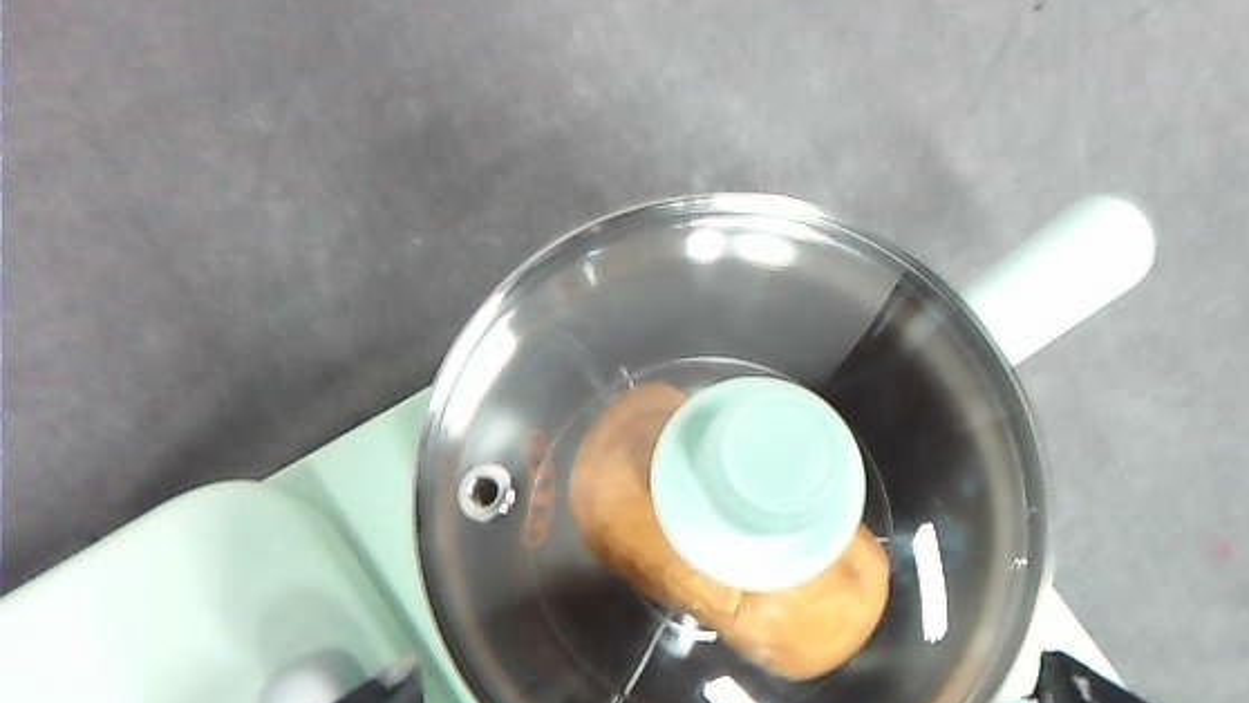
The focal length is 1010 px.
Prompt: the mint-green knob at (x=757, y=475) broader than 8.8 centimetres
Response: Nope.

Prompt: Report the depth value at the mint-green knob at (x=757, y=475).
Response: Approx. 20.9 centimetres.

